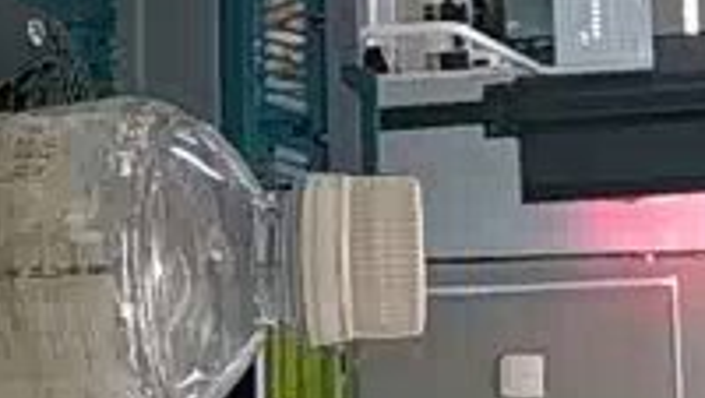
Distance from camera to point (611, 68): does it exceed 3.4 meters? Nope.
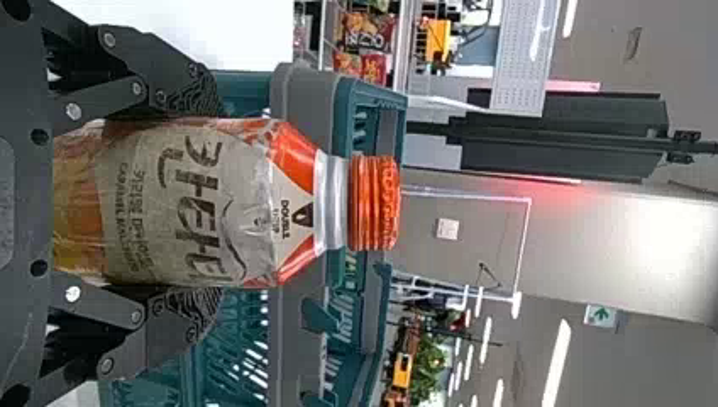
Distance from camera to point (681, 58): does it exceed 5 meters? Nope.
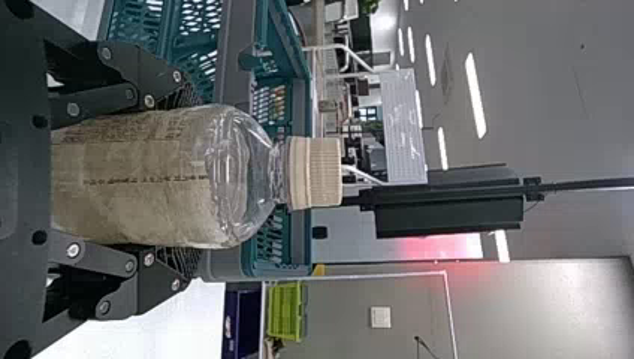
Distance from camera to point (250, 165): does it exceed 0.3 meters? Nope.
